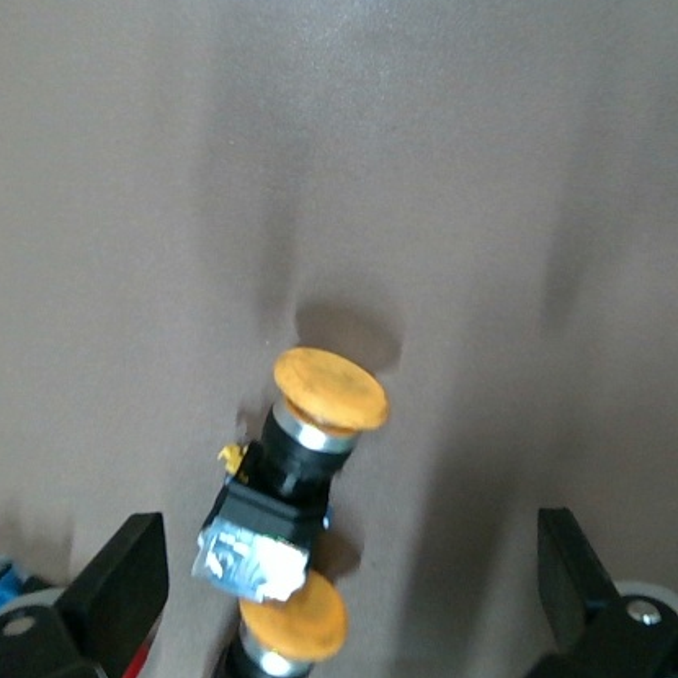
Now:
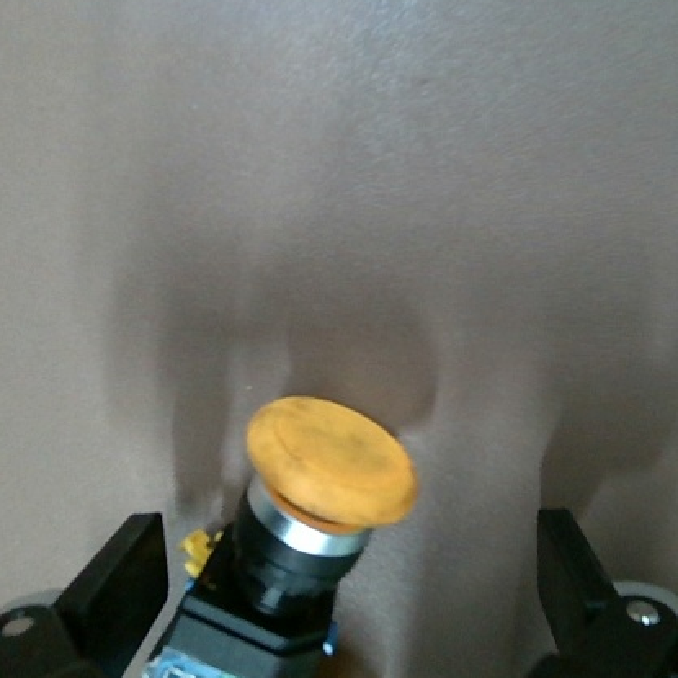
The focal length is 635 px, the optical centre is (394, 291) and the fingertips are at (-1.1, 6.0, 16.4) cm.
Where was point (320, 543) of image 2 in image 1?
[324, 442]
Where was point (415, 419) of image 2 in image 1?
[387, 364]
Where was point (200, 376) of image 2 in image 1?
[232, 334]
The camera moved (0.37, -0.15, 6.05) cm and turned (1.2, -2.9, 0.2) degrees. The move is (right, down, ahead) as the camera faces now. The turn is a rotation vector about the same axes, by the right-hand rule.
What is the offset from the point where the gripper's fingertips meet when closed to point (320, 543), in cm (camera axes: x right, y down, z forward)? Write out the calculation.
In image 1: (324, 442)
Lens distortion: small
Corrected for the turn = (324, 442) rotated by (-1.2, 2.9, -0.2) degrees = (357, 456)
Shift in y = 456 − 543 = -87 px
Pixels from centre = 456 − 291 = 165 px
Depth = (focal length × move down − pixels from centre × move ahead) / shift = (635 × (-0.15) − 165 × 6.05) / (-87) = (-95.25 − 998.25) / (-87) = -1093.5 / (-87) = 12.6 cm
Right of the camera = (x − centre x) × depth / focal length = (320 − 394) × 12.6 / 635 = -1.5 cm
Down from the camera = (y − centre y) × depth / focal length = (543 − 291) × 12.6 / 635 = 5.0 cm
Offset = (right, down, depth) − fingertips = (-1.5, 5.0, 12.6) − (-1.1, 6.0, 16.4) = (-0.4, -1.0, -3.8) cm
If I closed now, would that point be between the fingertips? maybe
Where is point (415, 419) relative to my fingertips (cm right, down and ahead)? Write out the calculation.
In image 1: (387, 364)
Lens distortion: small
Corrected for the turn = (387, 364) rotated by (-1.2, 2.9, -0.2) degrees = (419, 378)
Shift in y = 378 − 419 = -41 px
Pixels from centre = 378 − 291 = 87 px
Depth = (focal length × move down − pixels from centre × move ahead) / shift = (635 × (-0.15) − 87 × 6.05) / (-41) = (-95.25 − 526.35) / (-41) = -621.6 / (-41) = 15.2 cm
Right of the camera = (x − centre x) × depth / focal length = (415 − 394) × 15.2 / 635 = 0.5 cm
Down from the camera = (y − centre y) × depth / focal length = (419 − 291) × 15.2 / 635 = 3.1 cm
Offset = (right, down, depth) − fingertips = (0.5, 3.1, 15.2) − (-1.1, 6.0, 16.4) = (1.6, -2.9, -1.2) cm
If I closed now, would that point be between the fingertips? no
